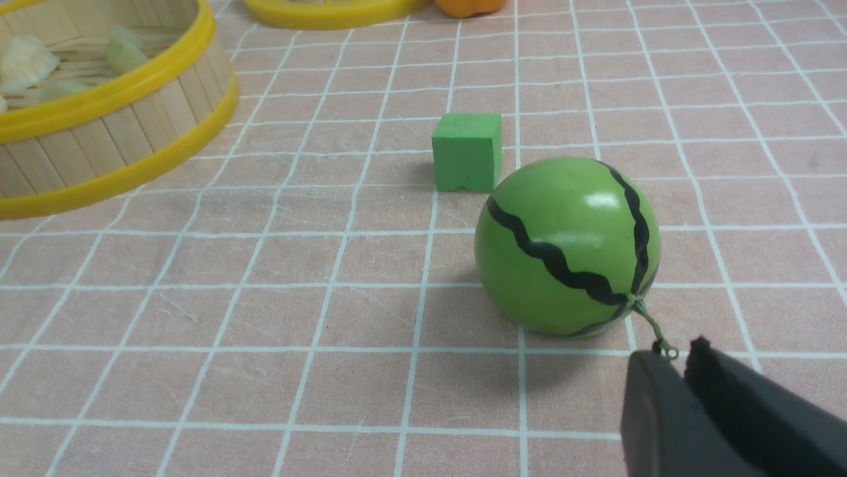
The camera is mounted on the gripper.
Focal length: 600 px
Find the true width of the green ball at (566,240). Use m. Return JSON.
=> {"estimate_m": 0.076}
